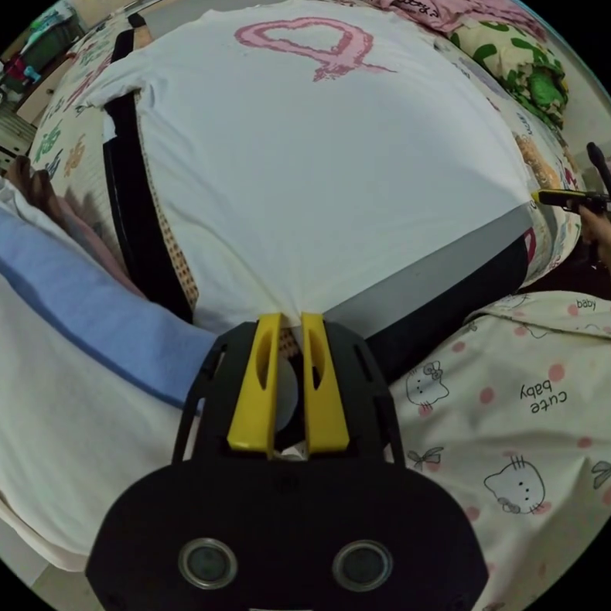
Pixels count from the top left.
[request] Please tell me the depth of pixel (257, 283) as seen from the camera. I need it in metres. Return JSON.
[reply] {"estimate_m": 0.230}
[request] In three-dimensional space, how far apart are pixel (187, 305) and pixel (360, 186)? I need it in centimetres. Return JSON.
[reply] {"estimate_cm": 25.0}
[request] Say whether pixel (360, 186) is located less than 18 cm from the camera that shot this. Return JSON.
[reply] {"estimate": false}
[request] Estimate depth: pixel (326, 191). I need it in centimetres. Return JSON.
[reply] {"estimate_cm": 23.5}
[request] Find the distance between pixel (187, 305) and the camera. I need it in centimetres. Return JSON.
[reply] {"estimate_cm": 23.1}
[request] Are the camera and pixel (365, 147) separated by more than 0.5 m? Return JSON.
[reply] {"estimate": false}
